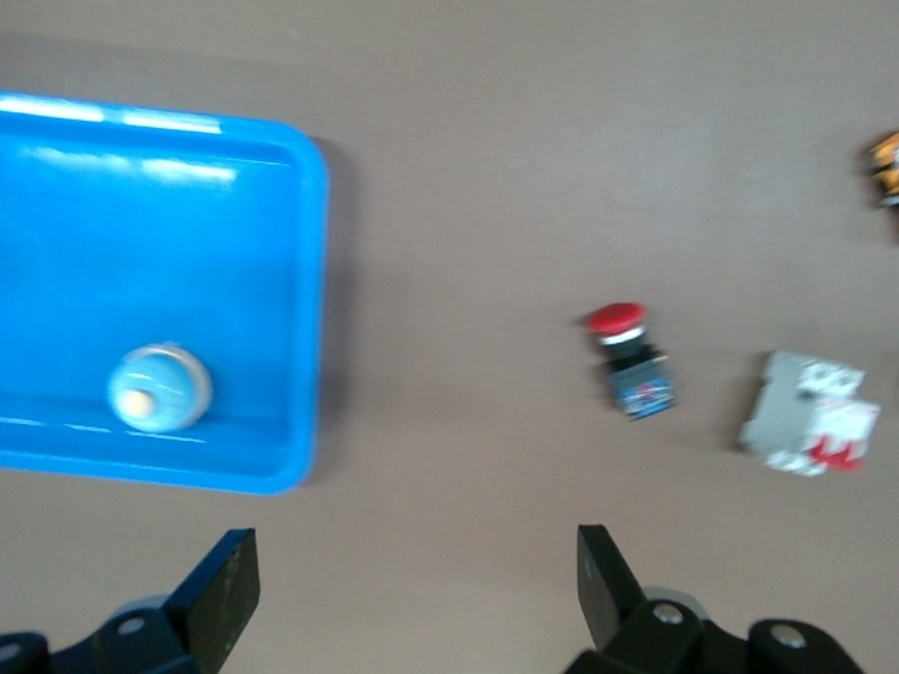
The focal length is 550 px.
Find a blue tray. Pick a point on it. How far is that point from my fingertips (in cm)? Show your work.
Where the fingertips would meet: pixel (416, 536), depth ≈ 16.4 cm
Blue tray: pixel (158, 225), depth ≈ 39.0 cm
Ahead = object depth − fingertip depth = 39.0 − 16.4 = 22.6 cm
Right of the fingertips ≈ -20.2 cm
Down from the fingertips ≈ -14.2 cm
Straight-line distance = √(ahead² + right² + down²) = √(22.6² + (-20.2)² + (-14.2)²) = 33.5 cm
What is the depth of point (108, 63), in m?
0.369
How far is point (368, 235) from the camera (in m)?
0.390
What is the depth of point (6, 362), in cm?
41.5
